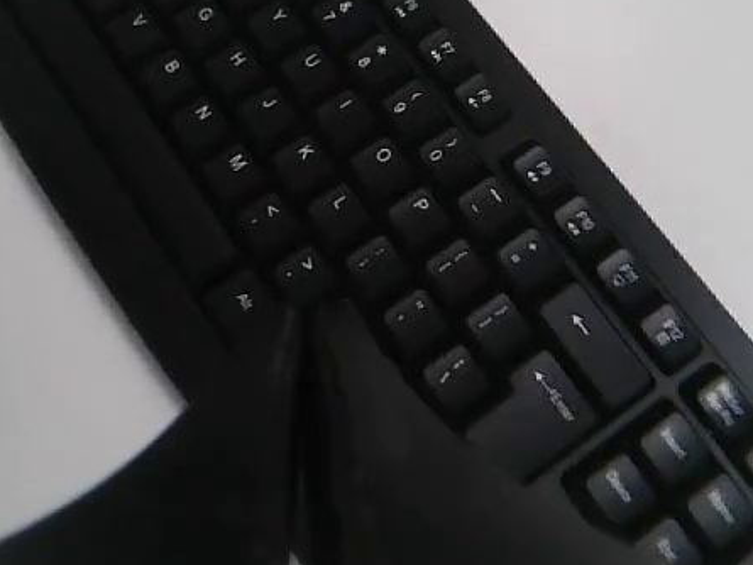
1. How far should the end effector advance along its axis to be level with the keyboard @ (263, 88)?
Looking down the gripper's axis, the fingertips are behind the keyboard @ (263, 88) by 0.155 m.
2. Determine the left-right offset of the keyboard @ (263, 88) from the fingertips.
With respect to the gripper tips, the lateral displacement of the keyboard @ (263, 88) is 0.009 m left.
